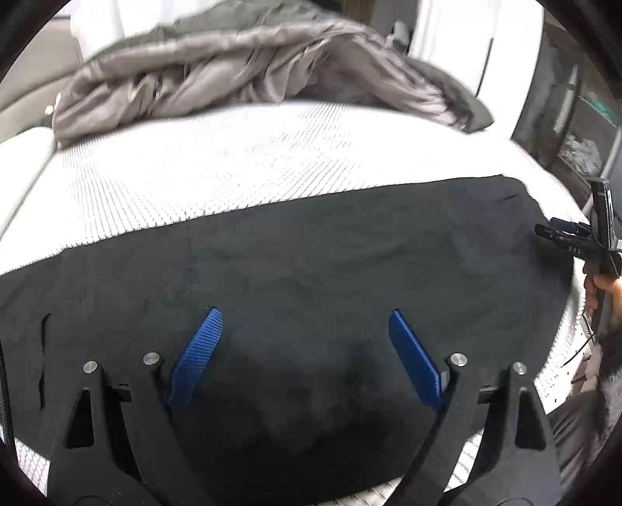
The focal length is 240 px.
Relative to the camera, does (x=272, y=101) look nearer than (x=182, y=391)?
No

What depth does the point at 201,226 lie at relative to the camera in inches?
8.07

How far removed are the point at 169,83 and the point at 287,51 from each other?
0.929ft

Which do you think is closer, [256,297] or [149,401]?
[149,401]

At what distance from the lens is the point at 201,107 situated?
0.47 m

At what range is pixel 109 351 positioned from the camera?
11.2 cm

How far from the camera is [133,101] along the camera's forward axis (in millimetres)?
370

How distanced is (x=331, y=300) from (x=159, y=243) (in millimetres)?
153

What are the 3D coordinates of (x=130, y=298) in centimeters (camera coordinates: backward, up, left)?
(-14.5, -3.8, 13.2)

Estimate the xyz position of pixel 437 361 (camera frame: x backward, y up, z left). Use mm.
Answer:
(-70, -40, -48)

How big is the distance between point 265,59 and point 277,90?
0.307 feet

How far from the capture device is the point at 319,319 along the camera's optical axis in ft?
0.51

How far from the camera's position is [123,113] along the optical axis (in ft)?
1.25

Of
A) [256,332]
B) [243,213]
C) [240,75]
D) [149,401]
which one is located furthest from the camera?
[240,75]

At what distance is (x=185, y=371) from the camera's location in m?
0.08

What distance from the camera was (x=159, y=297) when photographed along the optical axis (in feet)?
0.50

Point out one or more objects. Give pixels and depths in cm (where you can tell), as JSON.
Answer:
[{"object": "crumpled grey duvet", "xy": [248, 65], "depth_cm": 44.2}, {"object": "white mesh mattress", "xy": [217, 171]}]
